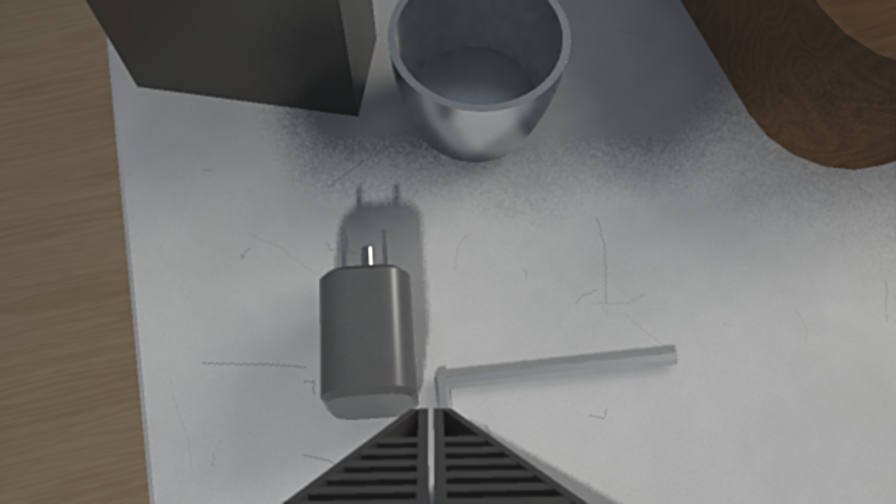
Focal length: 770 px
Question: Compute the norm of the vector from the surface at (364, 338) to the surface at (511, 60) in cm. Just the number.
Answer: 13.0

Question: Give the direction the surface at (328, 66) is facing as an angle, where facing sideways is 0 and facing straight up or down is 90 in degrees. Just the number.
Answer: 0

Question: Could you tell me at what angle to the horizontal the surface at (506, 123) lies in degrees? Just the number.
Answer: 85

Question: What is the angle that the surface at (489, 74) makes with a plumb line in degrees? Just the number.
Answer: 90

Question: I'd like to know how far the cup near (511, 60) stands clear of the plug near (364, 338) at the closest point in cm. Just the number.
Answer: 4.0

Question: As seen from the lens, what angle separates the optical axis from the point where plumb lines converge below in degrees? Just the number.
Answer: 24

